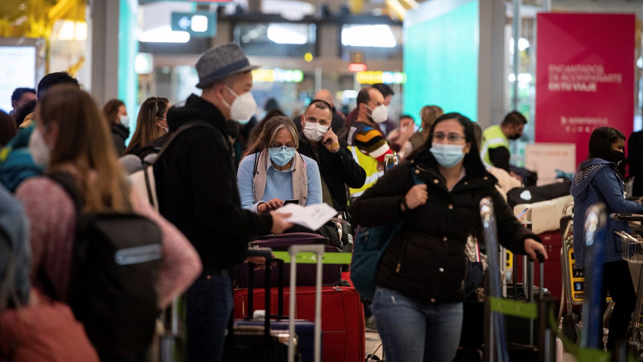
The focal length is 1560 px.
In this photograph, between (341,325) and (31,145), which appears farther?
(341,325)

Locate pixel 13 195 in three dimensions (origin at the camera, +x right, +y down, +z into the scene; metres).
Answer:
(-0.97, 0.05, 4.89)

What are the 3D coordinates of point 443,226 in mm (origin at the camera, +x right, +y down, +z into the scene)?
(550, 204, 7066)

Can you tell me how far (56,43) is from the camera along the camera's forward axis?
19.0 m

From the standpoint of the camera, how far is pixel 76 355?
186 inches

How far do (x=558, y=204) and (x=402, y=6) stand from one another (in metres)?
23.8

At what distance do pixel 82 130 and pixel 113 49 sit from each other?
15920 millimetres

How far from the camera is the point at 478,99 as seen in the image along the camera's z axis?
20.9 meters

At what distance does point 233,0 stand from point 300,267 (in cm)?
1685

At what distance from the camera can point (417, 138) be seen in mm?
14844

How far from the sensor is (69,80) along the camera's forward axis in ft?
31.9

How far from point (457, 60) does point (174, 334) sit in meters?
17.5

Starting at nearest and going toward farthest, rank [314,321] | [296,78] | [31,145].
[31,145] → [314,321] → [296,78]

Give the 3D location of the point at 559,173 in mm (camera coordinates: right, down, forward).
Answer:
(2764, -82, 18141)

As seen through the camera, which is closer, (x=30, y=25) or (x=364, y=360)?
(x=364, y=360)

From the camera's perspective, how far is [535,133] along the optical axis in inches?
793

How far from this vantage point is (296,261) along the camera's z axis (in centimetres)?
714

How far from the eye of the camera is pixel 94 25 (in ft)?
68.1

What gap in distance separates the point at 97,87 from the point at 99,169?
52.0ft

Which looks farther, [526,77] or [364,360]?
[526,77]

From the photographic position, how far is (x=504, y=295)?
9.53 metres

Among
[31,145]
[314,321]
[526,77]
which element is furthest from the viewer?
[526,77]

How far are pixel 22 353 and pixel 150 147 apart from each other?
2650 mm
